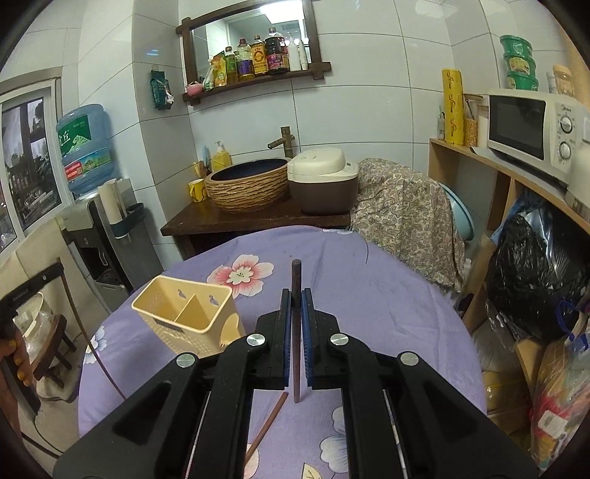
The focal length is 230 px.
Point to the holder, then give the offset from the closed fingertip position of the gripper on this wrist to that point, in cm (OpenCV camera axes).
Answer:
(184,313), offset (-15.0, 6.4, 13.8)

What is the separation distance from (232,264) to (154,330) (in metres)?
0.306

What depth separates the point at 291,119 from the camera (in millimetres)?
1009

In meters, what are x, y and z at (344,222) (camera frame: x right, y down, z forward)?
(0.161, -0.051, 0.734)

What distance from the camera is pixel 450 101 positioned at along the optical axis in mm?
672

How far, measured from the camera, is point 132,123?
0.689 m

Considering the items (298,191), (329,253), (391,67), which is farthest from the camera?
(391,67)

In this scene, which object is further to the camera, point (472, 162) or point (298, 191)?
point (472, 162)

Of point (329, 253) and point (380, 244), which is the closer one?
point (329, 253)

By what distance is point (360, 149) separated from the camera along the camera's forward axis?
41.11 inches

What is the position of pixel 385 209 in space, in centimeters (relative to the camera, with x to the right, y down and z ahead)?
(29.4, -9.4, 69.4)

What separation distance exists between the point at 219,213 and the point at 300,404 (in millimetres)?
794

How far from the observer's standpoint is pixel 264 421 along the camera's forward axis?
230 mm

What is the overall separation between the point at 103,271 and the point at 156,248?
0.330 m

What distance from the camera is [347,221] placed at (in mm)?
735

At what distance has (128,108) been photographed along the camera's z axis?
0.652 meters

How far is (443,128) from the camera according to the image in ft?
2.755

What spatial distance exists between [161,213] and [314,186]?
0.708 m
